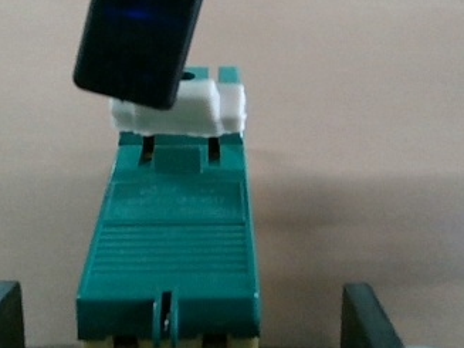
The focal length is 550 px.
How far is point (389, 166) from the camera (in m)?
0.240
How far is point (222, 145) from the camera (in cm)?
19.0
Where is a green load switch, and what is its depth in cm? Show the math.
Position in the image: (170, 253)
Edge pixels: (85, 259), (256, 259)
Apparent size = 256 - 85 = 171 px
True size ≈ 4.4 cm
Depth = focal length · true size / apparent size = 550 · 4.4 / 171 = 14.2 cm
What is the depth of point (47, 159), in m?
0.241
